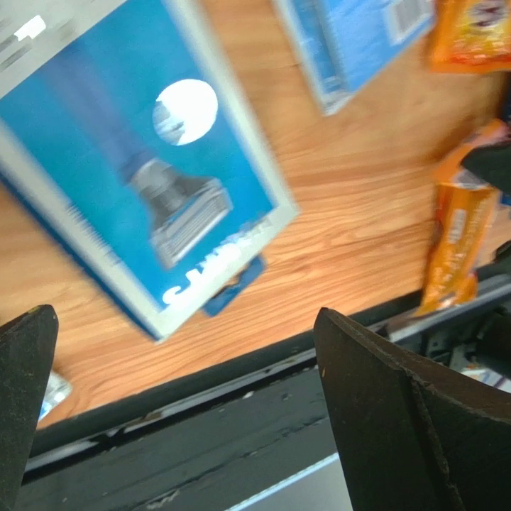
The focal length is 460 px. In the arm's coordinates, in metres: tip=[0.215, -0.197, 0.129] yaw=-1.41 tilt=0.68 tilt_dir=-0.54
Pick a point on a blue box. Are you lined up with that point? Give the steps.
Blue box: pixel (350, 34)
Going straight down, the gripper lands at: (101, 239)
Error right in the picture: about 0.157 m
Error up in the picture: about 0.098 m
Picture right, in the arm's axes = (cos(yaw), sin(yaw)) = (cos(-1.41), sin(-1.41)) = (0.160, -0.987)
Picture up, in the arm's axes = (-sin(yaw), cos(yaw)) = (0.987, 0.160)
Move = error right * picture right + error up * picture up = 0.157 * (0.160, -0.987) + 0.098 * (0.987, 0.160) = (0.122, -0.139) m
New position = tip + move = (0.215, -0.197) + (0.122, -0.139) = (0.337, -0.336) m
Distance to move = sqrt(0.122^2 + (-0.139)^2) = 0.185 m
Lined up (within 0.02 m)? 0.185 >= 0.02, so no
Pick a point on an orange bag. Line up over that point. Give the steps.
Orange bag: pixel (467, 196)
Going straight down, the gripper lands at: (101, 239)
Error right in the picture: about 0.295 m
Error up in the picture: about -0.009 m (measured parallel to the ground, though from here the point appears above the landing spot)
Picture right, in the arm's axes = (cos(yaw), sin(yaw)) = (cos(-1.41), sin(-1.41)) = (0.160, -0.987)
Picture up, in the arm's axes = (-sin(yaw), cos(yaw)) = (0.987, 0.160)
Move = error right * picture right + error up * picture up = 0.295 * (0.160, -0.987) + (-0.009) * (0.987, 0.160) = (0.038, -0.293) m
New position = tip + move = (0.215, -0.197) + (0.038, -0.293) = (0.253, -0.490) m
Distance to move = sqrt(0.038^2 + (-0.293)^2) = 0.295 m
Already lined up (within 0.02 m)? 0.295 >= 0.02, so no
